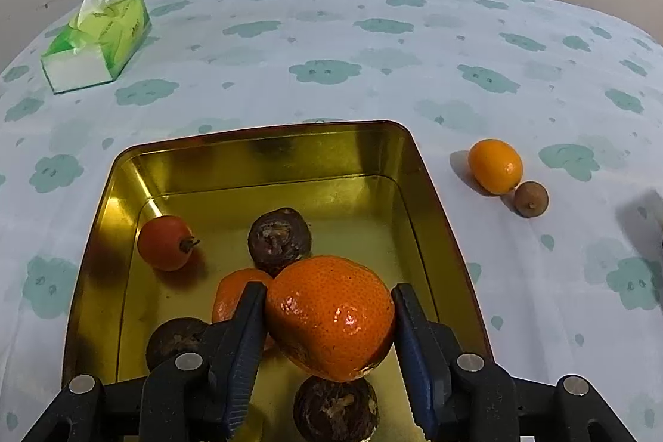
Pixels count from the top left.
Is the large orange mandarin or the green tissue box the nearer one? Tell me briefly. -> That would be the large orange mandarin.
How wide is the large orange mandarin where the fingers would close on it? Use m. A rough figure will do. Tell me briefly. -> About 0.04 m, judging by the image.
At what distance from the camera does the red tomato appear? Use m. A rough figure will do. Tell me briefly. -> Approximately 0.18 m.
What depth would a depth sensor at the camera report for the gold tin tray? Use m. A rough figure will do. Tell me briefly. -> Around 0.21 m.
